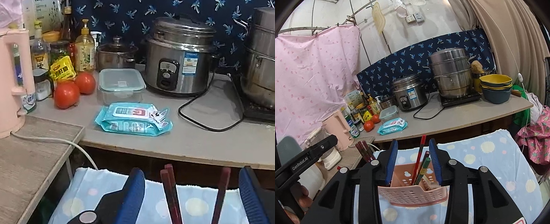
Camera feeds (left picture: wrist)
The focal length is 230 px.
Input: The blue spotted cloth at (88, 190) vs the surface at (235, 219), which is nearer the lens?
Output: surface at (235, 219)
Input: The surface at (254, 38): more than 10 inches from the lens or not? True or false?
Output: True
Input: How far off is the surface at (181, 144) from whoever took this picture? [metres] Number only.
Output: 0.581
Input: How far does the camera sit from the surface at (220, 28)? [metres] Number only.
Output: 0.930
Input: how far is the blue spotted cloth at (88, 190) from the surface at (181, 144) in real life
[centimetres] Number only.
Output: 26.3
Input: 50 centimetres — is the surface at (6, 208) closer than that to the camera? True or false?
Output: True
